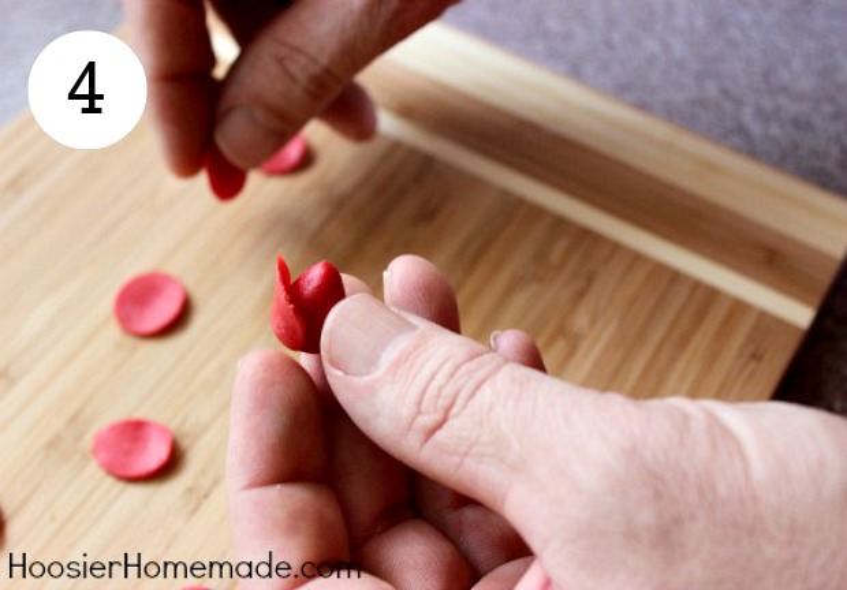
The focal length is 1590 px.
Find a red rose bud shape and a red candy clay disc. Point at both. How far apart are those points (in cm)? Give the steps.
Red rose bud shape: pixel (303, 305), depth ≈ 32.2 cm
Red candy clay disc: pixel (133, 448), depth ≈ 37.3 cm
Difference in the image plane ≈ 5.6 cm
Depth difference = 37.3 − 32.2 = 5.1 cm
Distance = √(difference in the image plane² + depth difference²) = √(5.6² + 5.1²) = 7.6 cm
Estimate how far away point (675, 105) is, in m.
0.496
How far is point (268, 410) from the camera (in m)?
0.320
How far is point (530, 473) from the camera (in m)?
0.289
